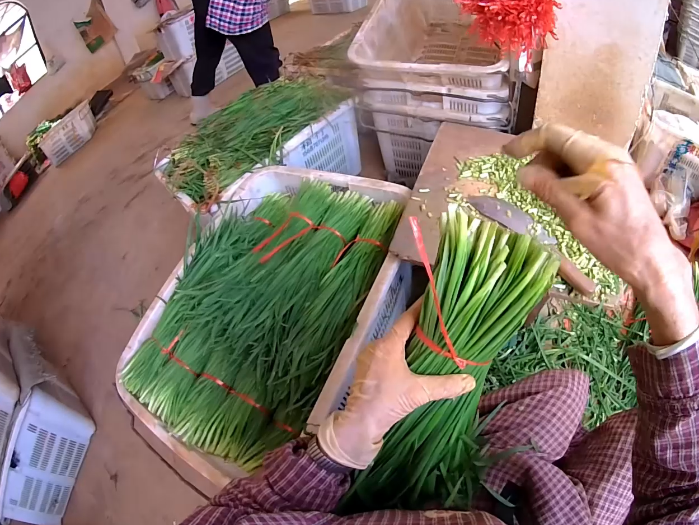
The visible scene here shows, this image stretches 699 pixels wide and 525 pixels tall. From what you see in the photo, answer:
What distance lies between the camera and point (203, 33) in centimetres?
124.1

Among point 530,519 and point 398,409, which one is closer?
point 398,409

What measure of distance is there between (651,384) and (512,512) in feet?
0.98

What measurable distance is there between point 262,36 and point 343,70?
1.282ft

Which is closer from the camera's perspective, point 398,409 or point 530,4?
point 398,409

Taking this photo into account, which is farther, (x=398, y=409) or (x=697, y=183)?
(x=697, y=183)

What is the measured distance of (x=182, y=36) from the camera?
1.98 m

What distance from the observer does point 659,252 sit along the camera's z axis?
0.469ft

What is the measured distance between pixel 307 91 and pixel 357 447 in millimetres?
1081

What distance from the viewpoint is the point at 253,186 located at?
870 millimetres

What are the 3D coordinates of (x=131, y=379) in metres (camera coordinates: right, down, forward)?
(-0.440, 0.230, 0.554)

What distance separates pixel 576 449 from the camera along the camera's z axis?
0.43m

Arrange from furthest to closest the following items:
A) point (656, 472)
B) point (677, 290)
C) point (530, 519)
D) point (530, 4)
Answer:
point (530, 4) > point (530, 519) > point (656, 472) > point (677, 290)

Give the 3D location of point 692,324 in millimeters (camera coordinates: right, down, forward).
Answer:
(213, 43, 133)

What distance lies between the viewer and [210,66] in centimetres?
138.7

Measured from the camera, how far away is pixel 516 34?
508 mm

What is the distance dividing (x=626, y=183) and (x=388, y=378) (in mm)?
246

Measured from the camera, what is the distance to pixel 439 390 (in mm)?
286

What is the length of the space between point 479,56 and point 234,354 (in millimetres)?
1341

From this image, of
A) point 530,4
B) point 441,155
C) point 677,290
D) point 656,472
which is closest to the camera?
point 677,290

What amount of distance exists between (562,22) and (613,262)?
26.63 inches

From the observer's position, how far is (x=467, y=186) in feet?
2.13

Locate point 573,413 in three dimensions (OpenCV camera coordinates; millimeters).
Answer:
(325, 233, 400)
